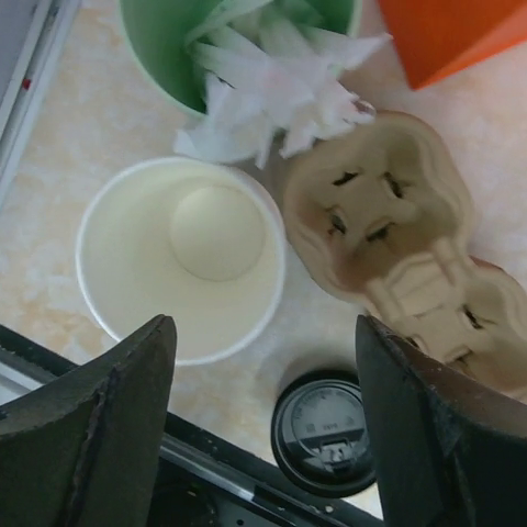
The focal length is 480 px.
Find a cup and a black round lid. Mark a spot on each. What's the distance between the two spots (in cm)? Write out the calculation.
Cup: pixel (180, 238), depth: about 34.3 cm
Black round lid: pixel (320, 439), depth: about 37.1 cm
Gap in the image plane: about 18.7 cm
Depth gap = 37.1 - 34.3 = 2.8 cm
Distance = sqrt(gap in the image plane^2 + depth gap^2) = sqrt(18.7^2 + 2.8^2) = 18.9 cm
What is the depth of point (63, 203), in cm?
38.0
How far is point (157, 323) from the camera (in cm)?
13.4
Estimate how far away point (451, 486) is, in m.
0.07
